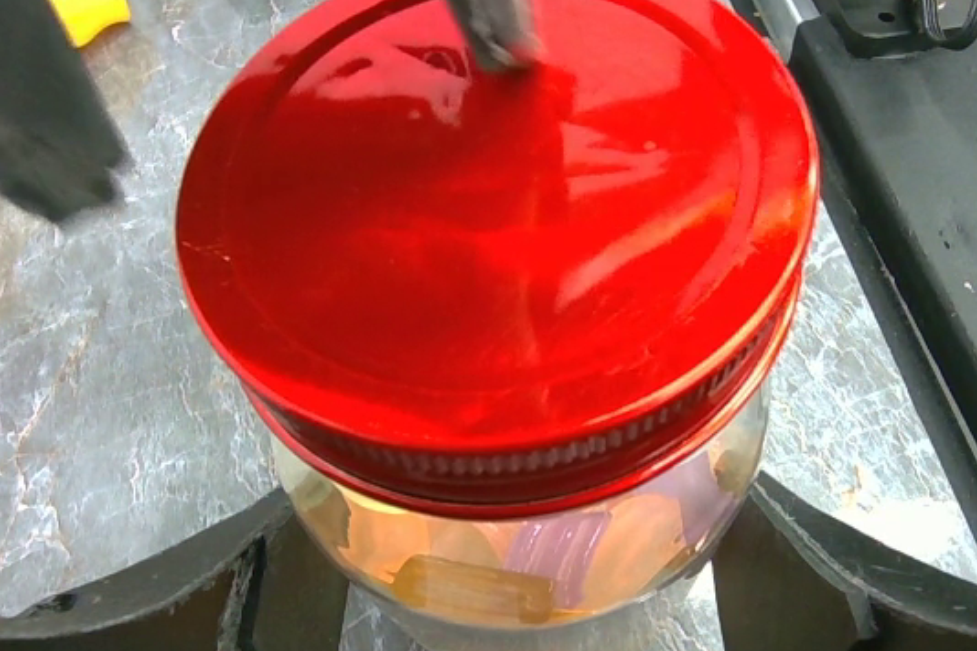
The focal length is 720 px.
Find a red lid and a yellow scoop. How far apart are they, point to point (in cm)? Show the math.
Red lid: pixel (494, 293), depth ~ 6.2 cm
Yellow scoop: pixel (88, 0), depth ~ 27.7 cm
Gap across the image ~ 22.3 cm
Depth gap = 27.7 - 6.2 = 21.5 cm
Total distance = sqrt(gap across the image**2 + depth gap**2) = sqrt(22.3**2 + 21.5**2) = 31.0 cm
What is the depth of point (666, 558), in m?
0.087
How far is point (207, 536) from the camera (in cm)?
9.9
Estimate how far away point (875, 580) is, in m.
0.083
